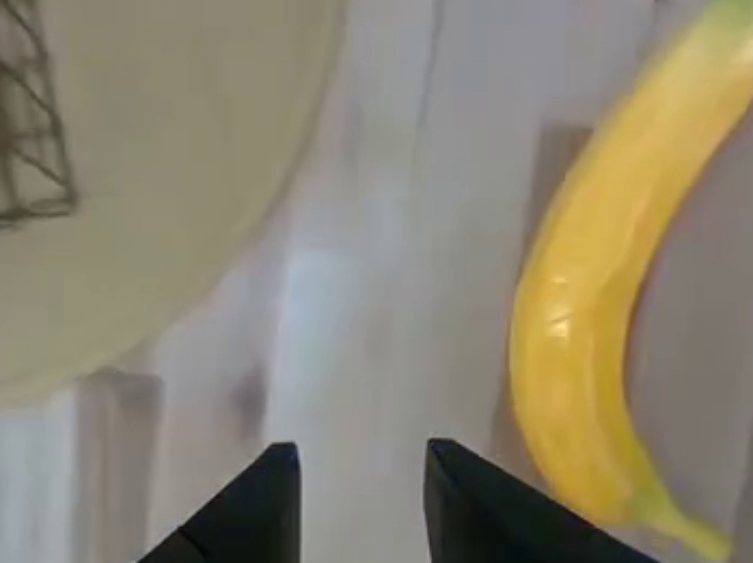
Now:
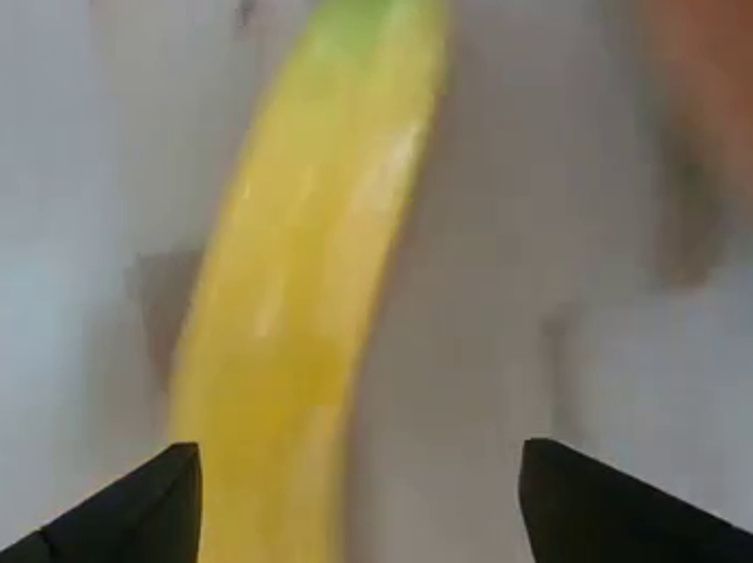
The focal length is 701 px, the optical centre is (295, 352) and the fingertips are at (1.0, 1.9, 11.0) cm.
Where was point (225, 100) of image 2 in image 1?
[630, 43]
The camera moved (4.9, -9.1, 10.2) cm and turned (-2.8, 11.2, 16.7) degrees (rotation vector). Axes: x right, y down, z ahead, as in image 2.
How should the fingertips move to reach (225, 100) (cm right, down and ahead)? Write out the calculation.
Match in image 1: (630, 43)
Lens distortion: small
Corrected for the turn = (630, 43) rotated by (2.8, -11.2, -16.7) degrees = (381, -41)
Shift in x = 381 - 225 = 156 px
Pixels from centre = 381 - 295 = 86 px
Depth = (focal length * move right - pixels from centre * move ahead) / shift = (701 * 4.9 - 86 * 10.2) / 156 = (3434.9 - 877.2) / 156 = 2557.7 / 156 = 16.4 cm
Right of the camera = (x - centre x) * depth / focal length = (225 - 295) * 16.4 / 701 = -1.6 cm
Down from the camera = (y - centre y) * depth / focal length = (100 - 352) * 16.4 / 701 = -5.9 cm
Offset = (right, down, depth) - fingertips = (-1.6, -5.9, 16.4) - (1.0, 1.9, 11.0) = (-2.6, -7.8, 5.4) cm
Between the fingers? no
